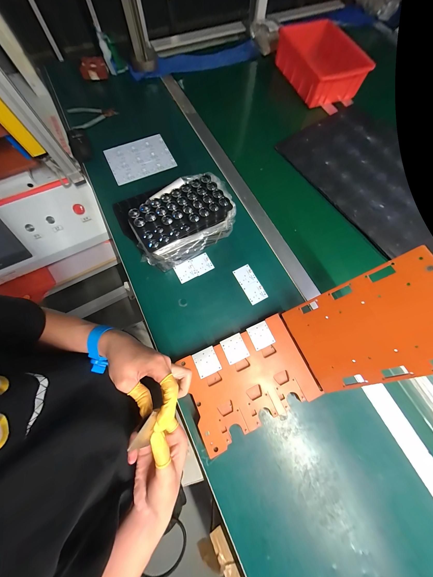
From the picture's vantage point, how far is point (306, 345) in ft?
1.212

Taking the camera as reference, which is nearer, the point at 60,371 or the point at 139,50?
the point at 60,371

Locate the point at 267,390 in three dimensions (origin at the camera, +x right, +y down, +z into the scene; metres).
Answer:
(0.098, 0.194, 0.370)

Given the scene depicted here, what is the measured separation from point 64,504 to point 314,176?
30.64 inches

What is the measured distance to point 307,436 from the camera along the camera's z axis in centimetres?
37.4

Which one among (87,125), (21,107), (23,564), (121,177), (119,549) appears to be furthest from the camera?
(87,125)

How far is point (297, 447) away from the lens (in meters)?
0.369

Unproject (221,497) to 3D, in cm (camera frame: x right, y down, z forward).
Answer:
(0.9, 35.9, 33.9)

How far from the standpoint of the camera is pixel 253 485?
0.353 m

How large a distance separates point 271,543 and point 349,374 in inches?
12.29

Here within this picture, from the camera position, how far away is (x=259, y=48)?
68.2cm

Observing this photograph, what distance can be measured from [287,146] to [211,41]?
62.9 cm

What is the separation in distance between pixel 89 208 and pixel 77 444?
608mm

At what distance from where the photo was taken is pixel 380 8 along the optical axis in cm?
73.0

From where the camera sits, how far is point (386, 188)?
526 mm

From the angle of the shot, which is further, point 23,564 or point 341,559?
point 341,559

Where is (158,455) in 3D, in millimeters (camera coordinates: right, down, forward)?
(-72, 210, 248)

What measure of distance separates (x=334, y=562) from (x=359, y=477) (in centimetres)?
13.0

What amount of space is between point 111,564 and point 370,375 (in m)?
0.421

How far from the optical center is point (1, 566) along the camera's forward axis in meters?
0.146

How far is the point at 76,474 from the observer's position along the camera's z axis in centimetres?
21.1

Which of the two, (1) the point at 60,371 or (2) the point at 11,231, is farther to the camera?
(2) the point at 11,231

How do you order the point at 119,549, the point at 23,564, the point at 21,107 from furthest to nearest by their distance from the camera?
the point at 21,107
the point at 119,549
the point at 23,564
